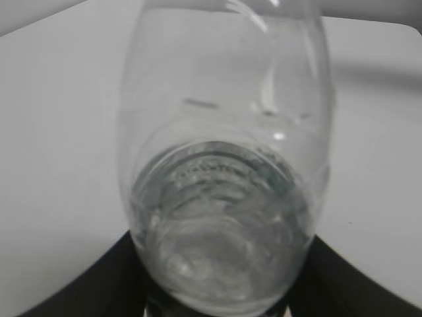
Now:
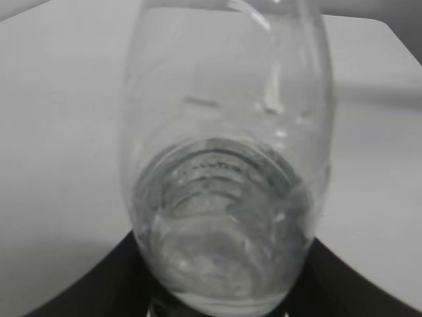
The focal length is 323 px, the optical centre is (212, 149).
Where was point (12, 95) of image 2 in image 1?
[47, 101]
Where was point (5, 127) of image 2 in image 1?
[41, 132]
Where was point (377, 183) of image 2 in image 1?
[406, 200]
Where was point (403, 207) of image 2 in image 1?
out of view
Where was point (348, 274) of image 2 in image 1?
on the gripper
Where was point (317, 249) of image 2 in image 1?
on the gripper
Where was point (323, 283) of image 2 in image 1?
on the gripper
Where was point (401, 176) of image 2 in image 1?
out of view
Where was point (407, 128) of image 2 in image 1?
out of view
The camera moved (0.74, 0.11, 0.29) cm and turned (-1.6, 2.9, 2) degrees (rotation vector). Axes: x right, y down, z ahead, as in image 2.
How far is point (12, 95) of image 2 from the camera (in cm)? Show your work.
Match in image 1: (47, 101)
Lens distortion: small
Without the rotation = (47, 101) rotated by (1.6, -2.9, -2) degrees = (23, 97)
Shift in x = 23 - 12 = 11 px
Pixels from centre = 23 - 212 = -189 px
Depth = (focal length * move right - pixels from centre * move ahead) / shift = (323 * 0.74 - (-189) * 0.29) / 11 = (239.02 - (-54.81)) / 11 = 293.83 / 11 = 26.7 cm
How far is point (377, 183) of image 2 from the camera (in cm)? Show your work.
Match in image 1: (406, 200)
Lens distortion: small
Without the rotation = (406, 200) rotated by (1.6, -2.9, -2) degrees = (385, 183)
Shift in x = 385 - 377 = 8 px, too small to triangulate
Depth by eye ≈ 23.4 cm
